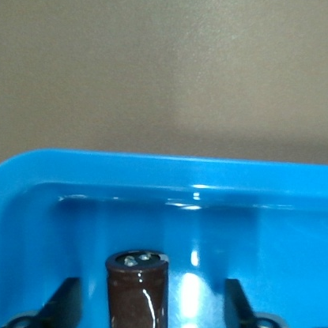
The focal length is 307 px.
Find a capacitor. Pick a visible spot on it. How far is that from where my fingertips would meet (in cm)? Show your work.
Where the fingertips would meet: at (151, 303), depth ≈ 16.4 cm
Capacitor: at (137, 311), depth ≈ 13.6 cm
Forward = object depth − fingertip depth = 13.6 − 16.4 = -2.8 cm
Right of the fingertips ≈ -0.4 cm
Down from the fingertips ≈ -0.7 cm
Distance = √(forward² + right² + down²) = √((-2.8)² + (-0.4)² + (-0.7)²) = 2.9 cm
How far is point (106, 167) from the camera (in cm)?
12.0
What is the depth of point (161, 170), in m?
0.122
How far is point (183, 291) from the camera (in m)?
0.161
